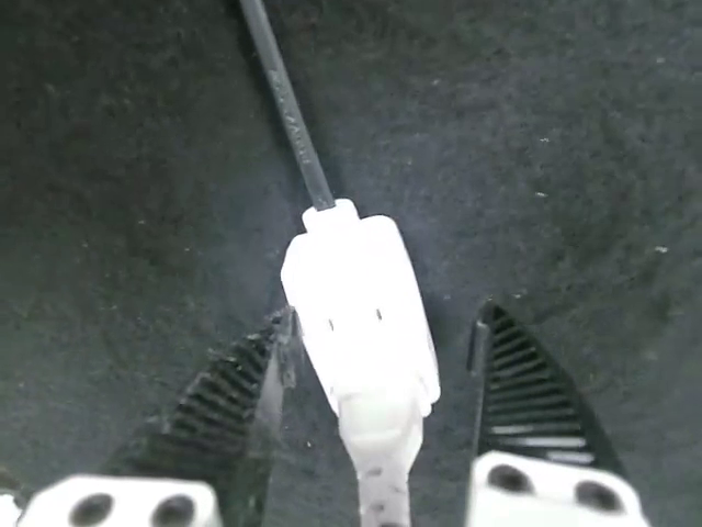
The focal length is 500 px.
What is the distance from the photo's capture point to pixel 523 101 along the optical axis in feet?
0.367

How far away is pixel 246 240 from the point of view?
0.129m

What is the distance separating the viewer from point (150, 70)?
0.110 metres

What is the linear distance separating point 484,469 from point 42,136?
118mm

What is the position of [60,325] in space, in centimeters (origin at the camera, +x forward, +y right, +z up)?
(14.3, -8.1, -2.0)

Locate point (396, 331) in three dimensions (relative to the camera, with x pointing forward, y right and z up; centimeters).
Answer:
(11.9, 1.2, -1.8)

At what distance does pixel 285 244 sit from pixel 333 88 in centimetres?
4.1

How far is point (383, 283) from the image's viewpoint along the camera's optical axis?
0.386 feet

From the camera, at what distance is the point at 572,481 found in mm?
74

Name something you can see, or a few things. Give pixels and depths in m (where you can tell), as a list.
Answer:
- black cord (280, 99)
- white inline socket (362, 313): 0.117 m

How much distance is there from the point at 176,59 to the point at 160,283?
2.30 inches

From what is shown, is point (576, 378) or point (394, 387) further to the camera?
point (576, 378)

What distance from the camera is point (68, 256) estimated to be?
132 millimetres

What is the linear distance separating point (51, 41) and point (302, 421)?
4.81 inches

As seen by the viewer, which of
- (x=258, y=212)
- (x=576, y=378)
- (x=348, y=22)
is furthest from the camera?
(x=576, y=378)

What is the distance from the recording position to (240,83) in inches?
4.37

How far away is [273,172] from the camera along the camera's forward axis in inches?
4.75

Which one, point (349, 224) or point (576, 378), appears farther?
point (576, 378)
